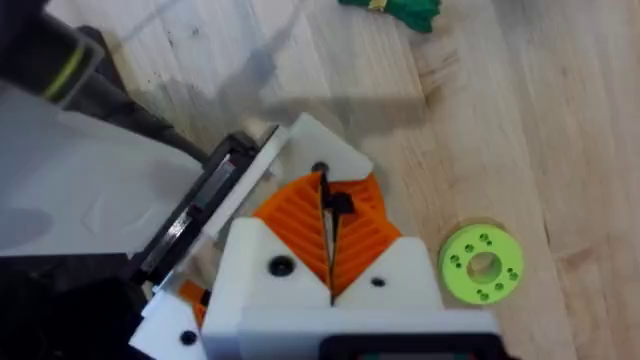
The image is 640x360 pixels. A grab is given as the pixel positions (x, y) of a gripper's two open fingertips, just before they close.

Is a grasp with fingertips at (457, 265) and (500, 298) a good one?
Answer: No

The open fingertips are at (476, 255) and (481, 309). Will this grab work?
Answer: Yes

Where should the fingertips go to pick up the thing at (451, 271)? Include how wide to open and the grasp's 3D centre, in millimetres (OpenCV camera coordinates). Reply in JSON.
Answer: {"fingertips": [[441, 295], [477, 259]], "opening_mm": 57, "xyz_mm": [150, 115, 408]}

